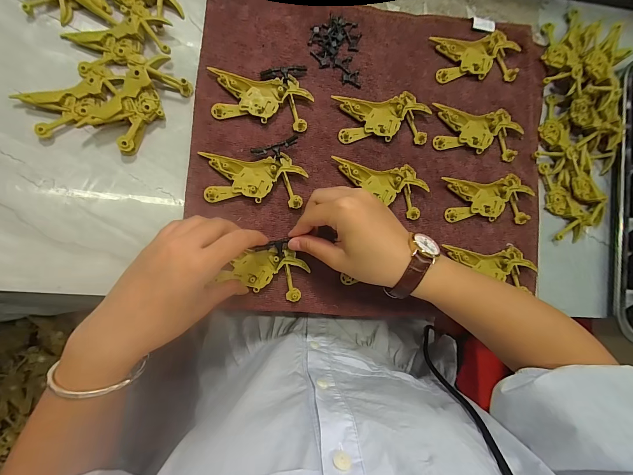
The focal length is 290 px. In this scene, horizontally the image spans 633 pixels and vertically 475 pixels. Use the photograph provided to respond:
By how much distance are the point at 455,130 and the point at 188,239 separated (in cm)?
29.9

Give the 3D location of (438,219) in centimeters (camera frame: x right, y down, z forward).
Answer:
(13.6, -2.0, 32.2)

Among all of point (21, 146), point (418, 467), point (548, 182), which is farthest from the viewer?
point (548, 182)

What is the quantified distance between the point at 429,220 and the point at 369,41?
209 millimetres

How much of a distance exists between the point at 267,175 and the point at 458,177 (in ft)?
0.705

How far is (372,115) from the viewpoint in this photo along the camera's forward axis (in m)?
0.310

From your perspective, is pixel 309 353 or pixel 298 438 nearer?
pixel 298 438

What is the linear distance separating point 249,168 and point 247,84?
0.087 m

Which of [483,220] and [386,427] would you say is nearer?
[386,427]

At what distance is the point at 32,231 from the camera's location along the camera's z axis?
0.274m

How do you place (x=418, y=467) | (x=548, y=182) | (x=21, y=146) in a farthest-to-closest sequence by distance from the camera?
(x=548, y=182) > (x=21, y=146) > (x=418, y=467)

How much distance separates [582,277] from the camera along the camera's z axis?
0.350 metres

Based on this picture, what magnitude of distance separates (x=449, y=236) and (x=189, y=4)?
1.225 feet

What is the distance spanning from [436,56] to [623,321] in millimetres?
369

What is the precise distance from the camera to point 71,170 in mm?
284

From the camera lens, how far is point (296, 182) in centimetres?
30.6

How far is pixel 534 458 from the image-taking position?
0.199 m

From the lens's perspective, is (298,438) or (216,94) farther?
(216,94)

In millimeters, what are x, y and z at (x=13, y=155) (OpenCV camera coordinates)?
(-291, -79, 277)

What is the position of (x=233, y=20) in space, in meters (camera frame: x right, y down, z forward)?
(-0.087, -0.228, 0.303)

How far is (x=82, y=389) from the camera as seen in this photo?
0.193m

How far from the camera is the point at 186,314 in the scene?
8.59 inches

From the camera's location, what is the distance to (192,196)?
288 millimetres
